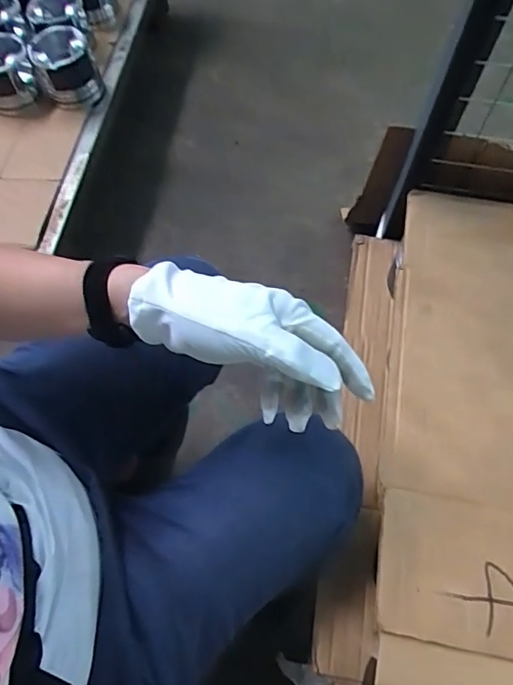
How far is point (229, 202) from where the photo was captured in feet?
3.886

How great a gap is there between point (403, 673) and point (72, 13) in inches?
44.16

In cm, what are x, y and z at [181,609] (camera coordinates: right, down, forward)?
(-6.3, 22.2, 41.6)

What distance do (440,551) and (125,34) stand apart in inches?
42.66

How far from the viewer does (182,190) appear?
121.5 cm

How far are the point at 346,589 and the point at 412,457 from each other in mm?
156

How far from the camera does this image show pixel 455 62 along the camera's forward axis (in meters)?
0.508

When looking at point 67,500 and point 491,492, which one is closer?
point 67,500

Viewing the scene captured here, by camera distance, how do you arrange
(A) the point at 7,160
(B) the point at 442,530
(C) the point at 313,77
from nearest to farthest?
1. (B) the point at 442,530
2. (A) the point at 7,160
3. (C) the point at 313,77

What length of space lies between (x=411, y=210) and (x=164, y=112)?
2.588 ft

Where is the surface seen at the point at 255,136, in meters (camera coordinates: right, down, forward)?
(-0.002, -0.498, 1.210)

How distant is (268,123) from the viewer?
1.210 meters

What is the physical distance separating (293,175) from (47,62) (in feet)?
1.858

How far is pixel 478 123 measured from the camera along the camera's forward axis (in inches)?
22.76

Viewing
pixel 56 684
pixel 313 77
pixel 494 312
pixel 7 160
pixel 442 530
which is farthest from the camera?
pixel 313 77

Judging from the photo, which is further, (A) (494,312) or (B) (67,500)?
(A) (494,312)

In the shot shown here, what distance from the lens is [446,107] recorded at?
0.560 meters

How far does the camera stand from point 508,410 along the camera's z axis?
0.519m

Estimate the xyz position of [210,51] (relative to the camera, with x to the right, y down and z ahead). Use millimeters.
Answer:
(-111, -697, 1194)

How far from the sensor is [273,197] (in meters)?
1.152

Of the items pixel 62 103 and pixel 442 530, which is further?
pixel 62 103

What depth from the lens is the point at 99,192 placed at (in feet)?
4.292

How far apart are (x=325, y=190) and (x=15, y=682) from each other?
101.7 centimetres
